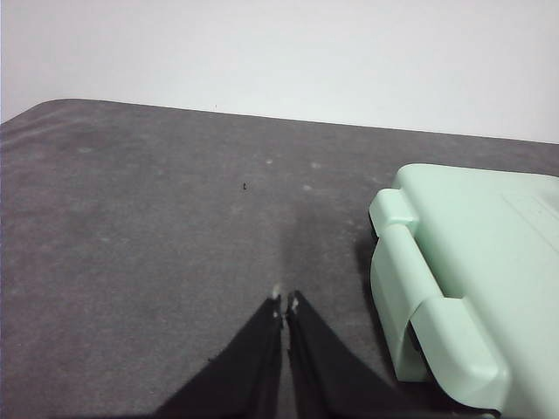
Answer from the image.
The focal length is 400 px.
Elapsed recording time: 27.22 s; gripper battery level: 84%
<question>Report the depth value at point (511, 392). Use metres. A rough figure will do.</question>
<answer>The camera is 0.17 m from point (511, 392).</answer>
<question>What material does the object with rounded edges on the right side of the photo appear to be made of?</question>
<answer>It appears to be made of smooth, hard plastic.</answer>
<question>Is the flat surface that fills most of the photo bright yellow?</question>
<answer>No, it is dark grey.</answer>
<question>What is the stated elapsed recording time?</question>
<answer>27.22 s</answer>
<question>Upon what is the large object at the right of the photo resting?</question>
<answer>On the dark, flat surface.</answer>
